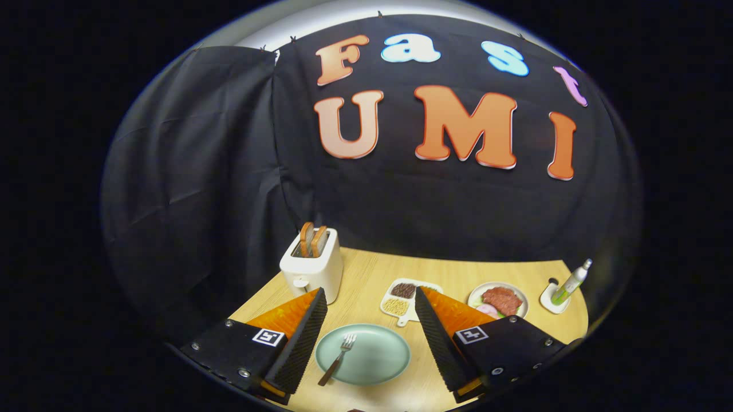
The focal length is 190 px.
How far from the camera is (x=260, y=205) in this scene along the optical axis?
795mm

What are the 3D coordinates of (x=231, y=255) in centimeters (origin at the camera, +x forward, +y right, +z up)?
(67.6, -65.5, -22.7)

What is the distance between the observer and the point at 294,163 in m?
0.834

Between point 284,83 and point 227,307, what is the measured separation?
52.28 inches

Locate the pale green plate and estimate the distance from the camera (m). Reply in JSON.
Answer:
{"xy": [362, 352], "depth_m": 0.303}

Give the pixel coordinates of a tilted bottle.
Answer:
(570,284)

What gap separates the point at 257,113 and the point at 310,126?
0.308 meters

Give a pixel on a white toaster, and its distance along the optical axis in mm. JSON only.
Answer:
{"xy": [311, 265], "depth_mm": 411}

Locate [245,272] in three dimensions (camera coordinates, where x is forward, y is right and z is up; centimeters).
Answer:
(74.3, -62.7, -33.8)

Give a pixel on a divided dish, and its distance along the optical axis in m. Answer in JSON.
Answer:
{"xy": [402, 300], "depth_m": 0.466}

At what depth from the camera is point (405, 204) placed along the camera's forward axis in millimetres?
720

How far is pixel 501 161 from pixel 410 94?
40.5cm

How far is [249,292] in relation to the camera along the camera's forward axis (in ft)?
2.461

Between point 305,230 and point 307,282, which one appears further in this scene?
point 305,230

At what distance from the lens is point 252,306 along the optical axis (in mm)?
422

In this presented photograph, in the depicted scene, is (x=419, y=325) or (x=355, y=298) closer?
(x=419, y=325)

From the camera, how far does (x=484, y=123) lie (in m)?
0.464

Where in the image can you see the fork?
(339, 358)

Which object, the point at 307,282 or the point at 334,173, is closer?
the point at 307,282

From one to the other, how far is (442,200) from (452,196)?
0.133 feet

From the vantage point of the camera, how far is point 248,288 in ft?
2.460

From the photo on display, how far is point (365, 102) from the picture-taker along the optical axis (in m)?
0.581

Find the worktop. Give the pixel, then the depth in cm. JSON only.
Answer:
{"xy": [366, 274], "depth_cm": 60.9}
